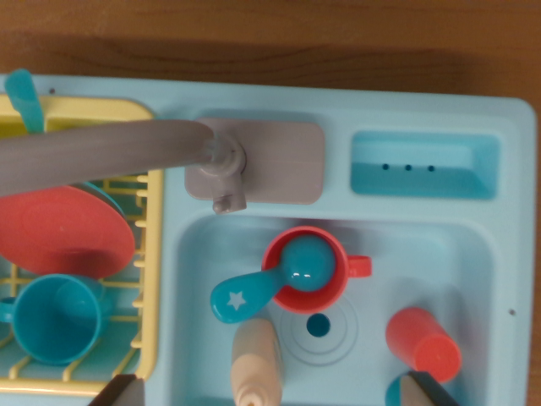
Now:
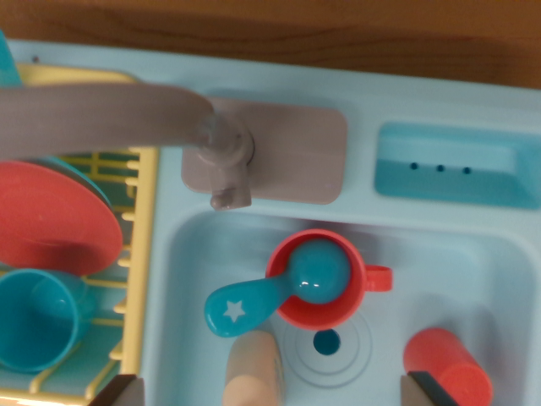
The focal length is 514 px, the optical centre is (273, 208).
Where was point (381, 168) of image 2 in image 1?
[356, 170]
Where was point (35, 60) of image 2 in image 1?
[52, 92]
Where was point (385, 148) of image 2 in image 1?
[358, 152]
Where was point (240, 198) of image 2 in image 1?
[237, 203]
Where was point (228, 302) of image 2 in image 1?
[230, 293]
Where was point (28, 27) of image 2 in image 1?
[36, 58]
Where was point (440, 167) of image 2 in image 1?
[408, 167]
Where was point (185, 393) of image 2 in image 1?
[196, 377]
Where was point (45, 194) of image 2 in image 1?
[66, 208]
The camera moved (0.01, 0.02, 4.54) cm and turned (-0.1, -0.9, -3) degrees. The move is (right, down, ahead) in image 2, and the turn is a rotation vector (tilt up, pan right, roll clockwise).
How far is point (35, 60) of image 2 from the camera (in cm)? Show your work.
Same point in image 1: (52, 92)
Lens distortion: small
Corrected for the turn = (52, 92) rotated by (0.1, 0.9, 3) degrees = (68, 81)
Disparity in x = 68 - 35 = 33 px
Pixels from centre = 68 - 273 = -205 px
Depth = (focal length * move right - pixels from centre * move ahead) / disparity = (514 * 0.01 - (-205) * 4.54) / 33 = (5.14 - (-930.7)) / 33 = 935.84 / 33 = 28.4 cm
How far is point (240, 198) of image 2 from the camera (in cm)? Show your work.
Same point in image 1: (237, 203)
Lens distortion: small
Corrected for the turn = (237, 203) rotated by (0.1, 0.9, 3) degrees = (245, 200)
Disparity in x = 245 - 240 = 5 px, too small to triangulate
Estimated depth: about 23.1 cm
